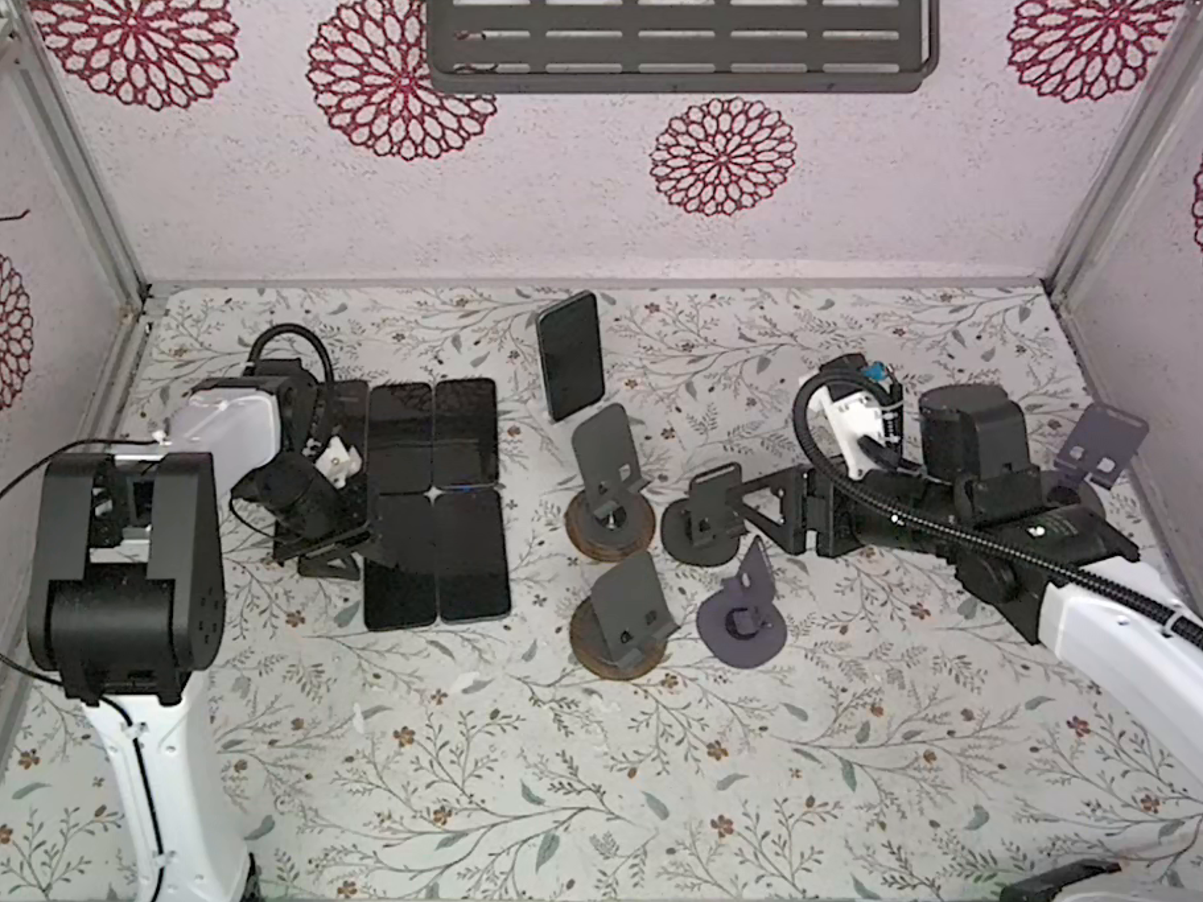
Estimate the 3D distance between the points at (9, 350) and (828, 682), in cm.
88.3
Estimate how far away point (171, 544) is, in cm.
55.6
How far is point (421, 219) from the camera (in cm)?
121.2
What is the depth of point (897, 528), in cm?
70.1
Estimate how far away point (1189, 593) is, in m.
1.030
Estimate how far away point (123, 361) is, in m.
1.223
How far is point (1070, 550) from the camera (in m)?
0.588
